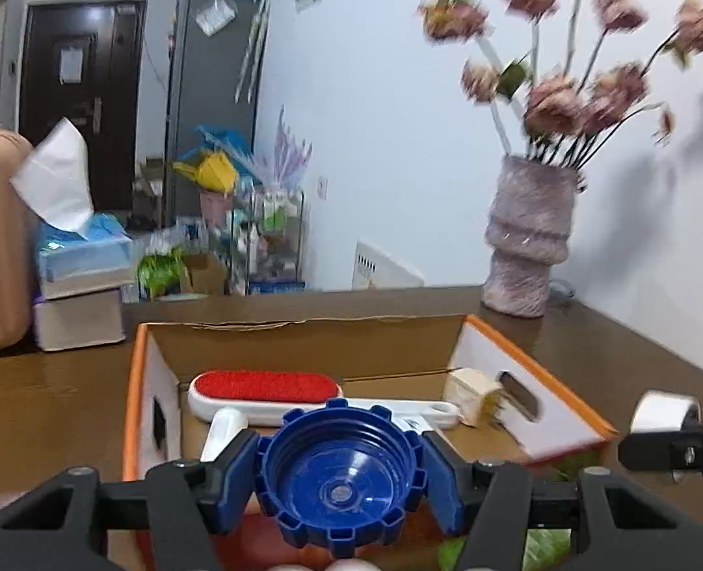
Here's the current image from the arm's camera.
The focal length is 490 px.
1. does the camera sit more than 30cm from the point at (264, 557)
no
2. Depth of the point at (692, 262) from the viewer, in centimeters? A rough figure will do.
about 63cm
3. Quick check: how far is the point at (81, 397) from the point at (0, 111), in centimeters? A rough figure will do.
about 406cm
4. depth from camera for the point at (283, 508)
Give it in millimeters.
about 120mm
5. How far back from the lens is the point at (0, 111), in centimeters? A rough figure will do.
about 305cm
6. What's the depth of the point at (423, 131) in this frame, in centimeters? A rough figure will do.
about 134cm
